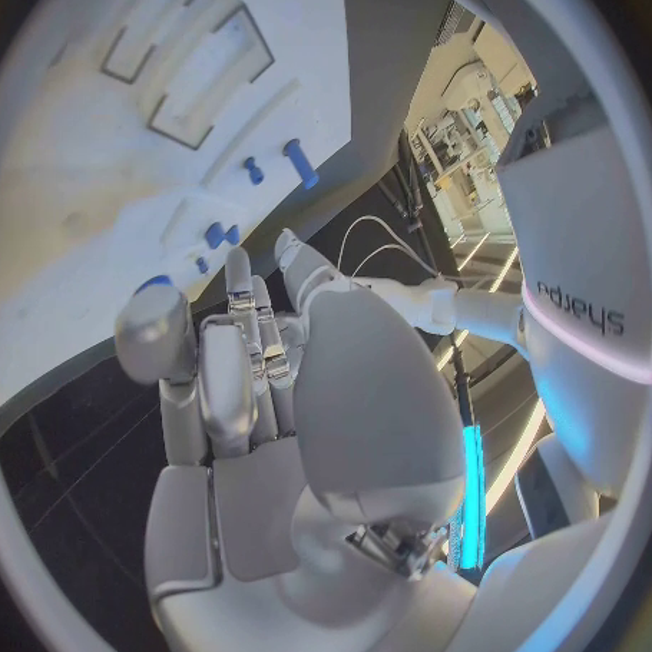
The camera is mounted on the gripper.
Q: Is the surface at (340, 154) less than 0.56 m from the camera? True or false?
A: true
Q: How far from the camera would you say the surface at (384, 139) is? In meters, please.
A: 0.316 m
Q: Seen from the camera, which is farther off, the surface at (393, 118) or the surface at (473, 432)?
A: the surface at (473, 432)
Q: Is the surface at (262, 161) or is the surface at (411, 205) the farther one from the camera?
A: the surface at (411, 205)
Q: Estimate the distance from the camera to the surface at (198, 195). In meters, please.
A: 0.136 m
